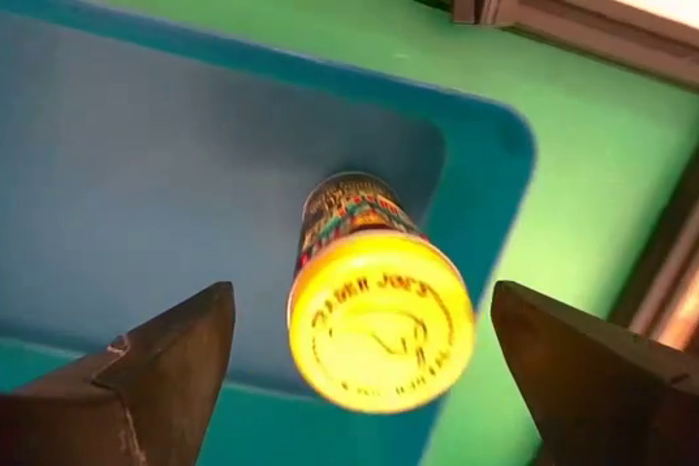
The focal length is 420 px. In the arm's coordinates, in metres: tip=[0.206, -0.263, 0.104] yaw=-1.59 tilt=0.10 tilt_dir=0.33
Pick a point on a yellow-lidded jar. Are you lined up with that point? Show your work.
Yellow-lidded jar: pixel (380, 313)
Where the gripper would land: (374, 304)
Error right in the picture ≈ 0.001 m
Error up in the picture ≈ -0.002 m
Picture right, in the arm's axes = (cos(yaw), sin(yaw)) = (cos(-1.59), sin(-1.59)) = (-0.019, -1.000)
Picture up, in the arm's axes = (-sin(yaw), cos(yaw)) = (1.000, -0.019)
Move = error right × picture right + error up × picture up = 0.001 × (-0.019, -1.000) + (-0.002) × (1.000, -0.019) = (-0.002, -0.001) m
Target = tip + move = (0.206, -0.263) + (-0.002, -0.001) = (0.204, -0.264) m
Length of the move = √((-0.002)² + (-0.001)²) = 0.002 m
Lined up (within 0.02 m)? 0.002 < 0.02, so yes
